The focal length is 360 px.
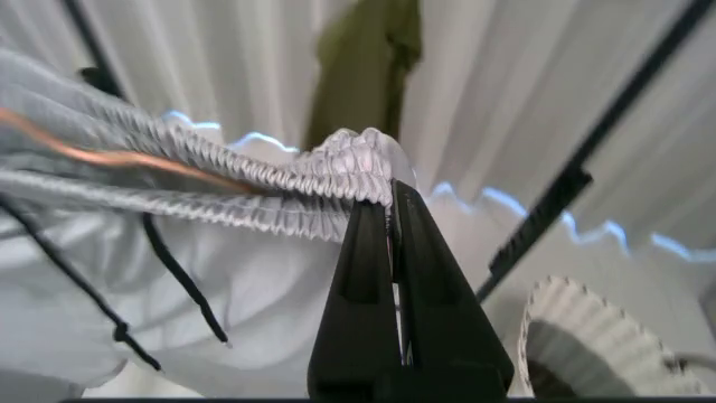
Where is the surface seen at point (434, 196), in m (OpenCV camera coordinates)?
(0.324, -0.009, 1.435)

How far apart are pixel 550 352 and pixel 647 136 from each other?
703mm

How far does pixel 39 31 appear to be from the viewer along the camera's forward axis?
4.348 feet

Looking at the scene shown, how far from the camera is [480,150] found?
1246 mm

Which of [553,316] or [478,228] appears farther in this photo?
[478,228]

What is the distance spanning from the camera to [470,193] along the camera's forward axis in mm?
1380

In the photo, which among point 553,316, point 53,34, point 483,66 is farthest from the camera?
point 53,34

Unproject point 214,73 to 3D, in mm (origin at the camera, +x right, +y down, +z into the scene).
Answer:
(-494, -446, 1280)

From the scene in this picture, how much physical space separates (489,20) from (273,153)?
94.0 cm

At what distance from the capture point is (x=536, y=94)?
1041 mm

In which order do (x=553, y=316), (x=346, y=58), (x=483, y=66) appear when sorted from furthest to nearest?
(x=483, y=66)
(x=553, y=316)
(x=346, y=58)

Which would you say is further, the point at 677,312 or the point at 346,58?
the point at 677,312

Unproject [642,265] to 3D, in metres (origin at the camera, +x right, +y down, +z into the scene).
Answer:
(1.101, 0.257, 1.339)

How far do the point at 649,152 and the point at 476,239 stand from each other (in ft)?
1.908

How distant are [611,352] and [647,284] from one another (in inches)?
29.43

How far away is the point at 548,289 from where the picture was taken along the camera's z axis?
0.739 m

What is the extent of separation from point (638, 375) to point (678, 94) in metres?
0.735

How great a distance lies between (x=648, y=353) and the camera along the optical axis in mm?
686

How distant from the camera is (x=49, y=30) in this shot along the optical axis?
4.301ft

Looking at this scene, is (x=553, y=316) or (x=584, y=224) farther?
(x=584, y=224)

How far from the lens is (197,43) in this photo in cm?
122.2

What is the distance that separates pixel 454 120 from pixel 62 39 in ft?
4.812

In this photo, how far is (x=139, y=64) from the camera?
1.375 meters
